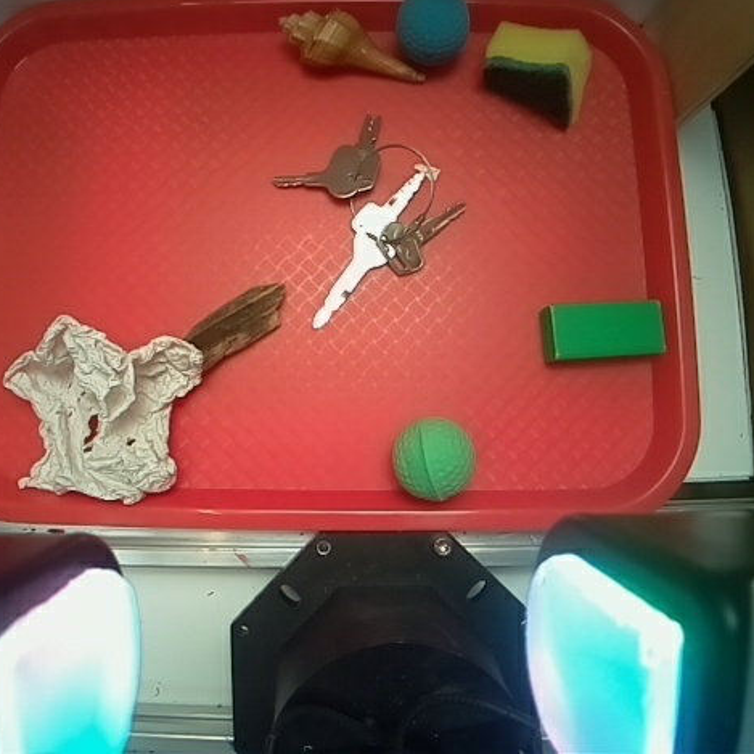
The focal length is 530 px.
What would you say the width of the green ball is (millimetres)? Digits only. 40
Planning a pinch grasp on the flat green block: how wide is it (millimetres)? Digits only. 30
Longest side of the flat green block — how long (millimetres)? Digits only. 65
